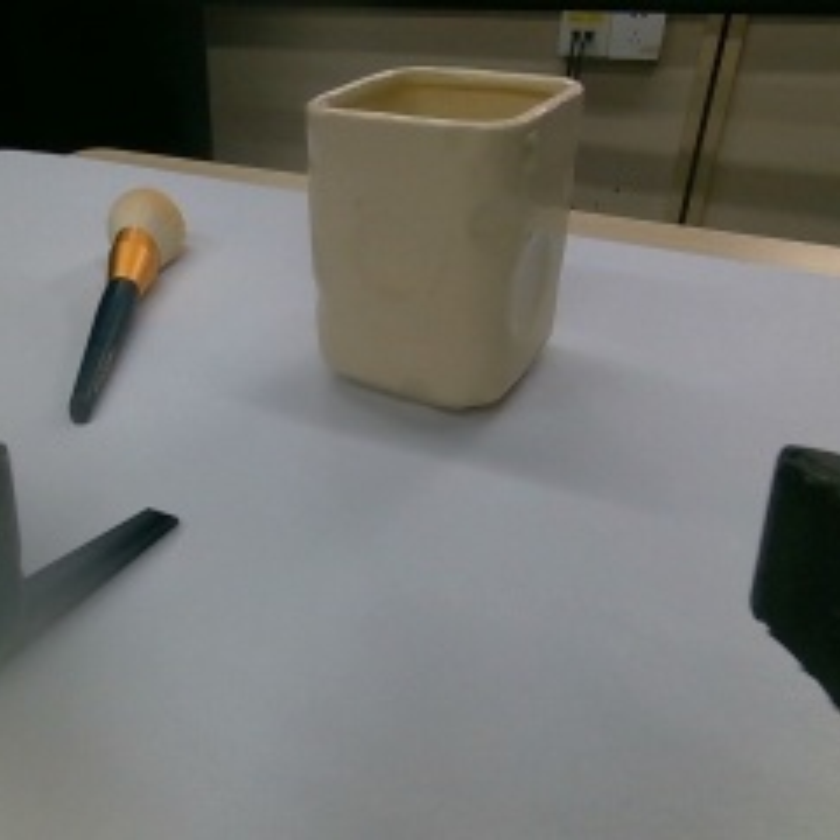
Query: Set the gripper width for the cup: how wide is it, in cm?
Result: 9.5 centimetres.
Query: Of the cup and the gold ferrule, which sits deeper in the scene?
Result: The gold ferrule.
Query: The gold ferrule at (134, 250) from the cup at (439, 141), distance, in cm?
Result: 20.7 centimetres.
